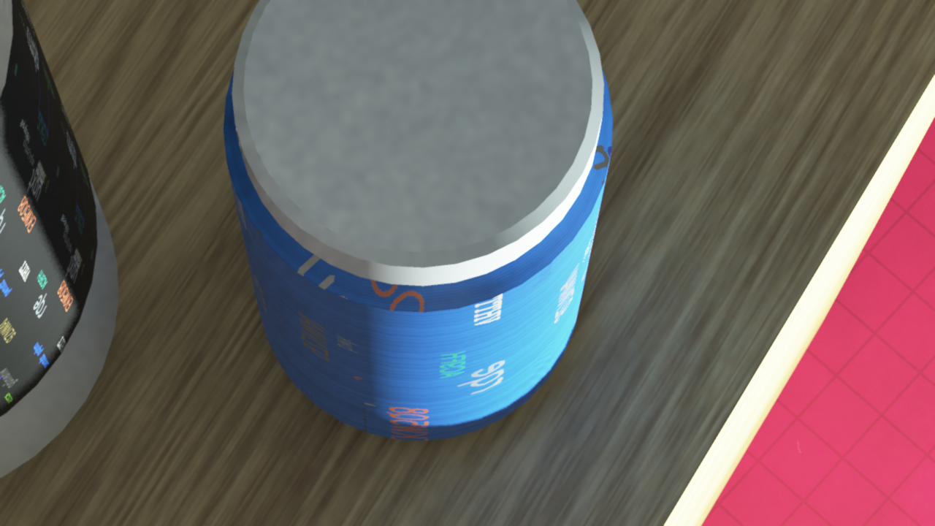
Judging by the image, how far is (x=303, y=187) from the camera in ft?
1.479

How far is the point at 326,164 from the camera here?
0.452 meters

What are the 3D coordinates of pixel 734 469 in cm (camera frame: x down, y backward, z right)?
(8.4, -112.2, 10.8)

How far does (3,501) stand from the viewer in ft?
1.851

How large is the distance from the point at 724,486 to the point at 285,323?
2.073 ft

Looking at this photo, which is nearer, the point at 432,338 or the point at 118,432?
the point at 432,338

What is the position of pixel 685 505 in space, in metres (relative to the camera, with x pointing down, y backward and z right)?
(0.056, -0.645, 0.051)

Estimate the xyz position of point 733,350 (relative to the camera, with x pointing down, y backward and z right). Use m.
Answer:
(0.018, -0.575, 0.055)

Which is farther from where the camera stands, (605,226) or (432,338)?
(605,226)

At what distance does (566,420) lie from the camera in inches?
22.47

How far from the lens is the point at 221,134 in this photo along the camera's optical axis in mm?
587

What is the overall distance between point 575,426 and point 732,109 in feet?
0.253

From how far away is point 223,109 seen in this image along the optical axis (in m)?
0.588

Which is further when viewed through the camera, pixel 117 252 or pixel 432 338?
pixel 117 252

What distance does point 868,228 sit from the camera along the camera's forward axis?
2.952 feet

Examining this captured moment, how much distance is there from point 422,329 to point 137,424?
0.368 feet

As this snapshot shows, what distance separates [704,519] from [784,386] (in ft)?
0.219

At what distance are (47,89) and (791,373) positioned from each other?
0.695m

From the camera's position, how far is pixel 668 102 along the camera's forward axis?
59.0cm

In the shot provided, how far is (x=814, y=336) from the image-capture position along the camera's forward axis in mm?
1146
